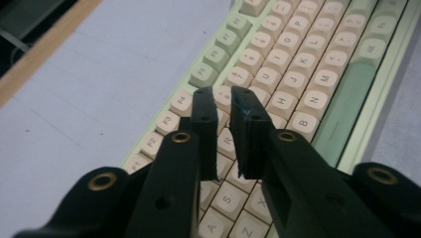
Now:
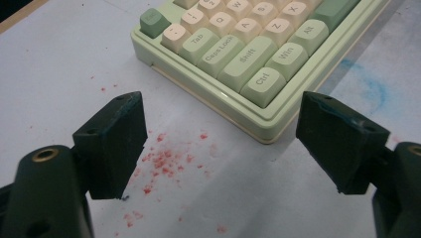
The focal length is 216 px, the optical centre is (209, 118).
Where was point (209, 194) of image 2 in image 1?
out of view
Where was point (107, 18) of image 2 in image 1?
[57, 154]
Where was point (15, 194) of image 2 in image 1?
on the gripper
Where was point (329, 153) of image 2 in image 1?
on the gripper
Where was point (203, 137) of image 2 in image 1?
out of view
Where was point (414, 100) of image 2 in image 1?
out of view
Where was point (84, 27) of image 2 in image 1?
[32, 168]
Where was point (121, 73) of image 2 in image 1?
out of view
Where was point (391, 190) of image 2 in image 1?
on the gripper
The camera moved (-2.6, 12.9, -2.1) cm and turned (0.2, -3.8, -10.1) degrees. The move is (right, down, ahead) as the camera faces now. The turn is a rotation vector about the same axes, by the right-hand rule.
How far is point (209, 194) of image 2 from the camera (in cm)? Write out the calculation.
Match in image 1: out of view, so can't triangulate
Depth by eye ≈ 12.8 cm
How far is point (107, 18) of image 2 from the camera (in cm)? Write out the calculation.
Match in image 1: (57, 154)
Lens distortion: small
Corrected for the turn = (57, 154) rotated by (-0.2, 3.8, 10.1) degrees = (74, 128)
Disparity in y = 128 − 18 = 110 px
Pixels from centre = 128 − 118 = 10 px
Depth = (focal length × move down − pixels from centre × move ahead) / disparity = (216 × 12.9 − 10 × (-2.1)) / 110 = (2786.4 − (-21)) / 110 = 2807.4 / 110 = 25.5 cm
